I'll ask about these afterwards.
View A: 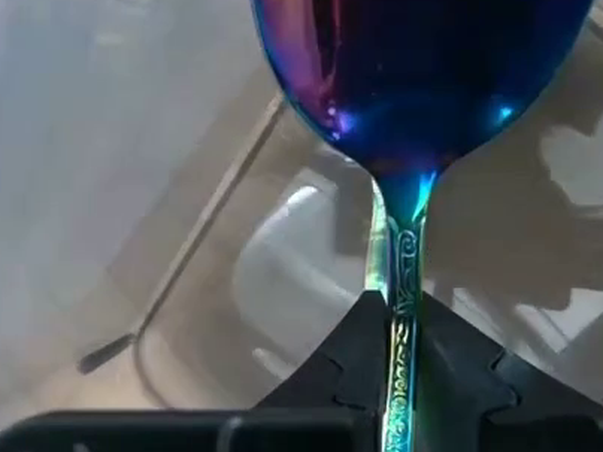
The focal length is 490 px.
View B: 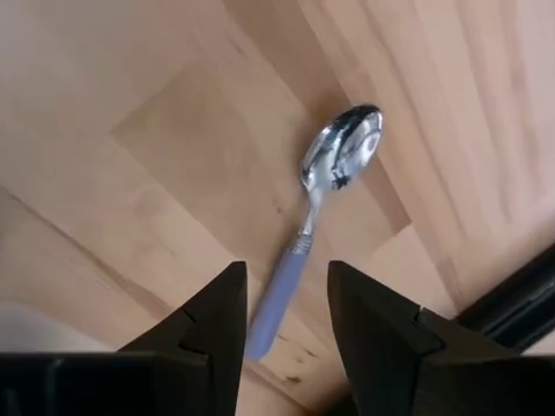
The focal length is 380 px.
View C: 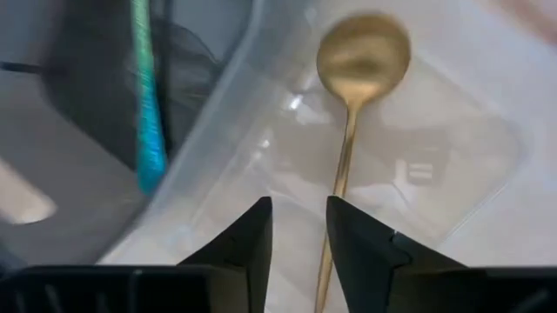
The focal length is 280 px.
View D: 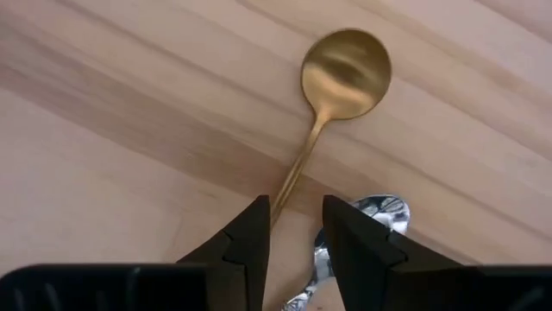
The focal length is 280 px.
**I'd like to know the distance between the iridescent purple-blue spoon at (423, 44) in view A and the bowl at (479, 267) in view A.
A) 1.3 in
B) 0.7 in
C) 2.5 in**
C

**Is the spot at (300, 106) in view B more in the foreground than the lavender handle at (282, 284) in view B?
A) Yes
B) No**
A

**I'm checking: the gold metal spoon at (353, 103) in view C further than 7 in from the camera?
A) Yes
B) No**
B

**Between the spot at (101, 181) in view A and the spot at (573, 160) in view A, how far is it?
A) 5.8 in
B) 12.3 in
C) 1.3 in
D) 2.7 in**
A

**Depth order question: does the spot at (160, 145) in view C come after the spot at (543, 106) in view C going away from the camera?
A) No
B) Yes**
B

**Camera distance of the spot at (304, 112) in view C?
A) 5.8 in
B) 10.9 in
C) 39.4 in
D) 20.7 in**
A

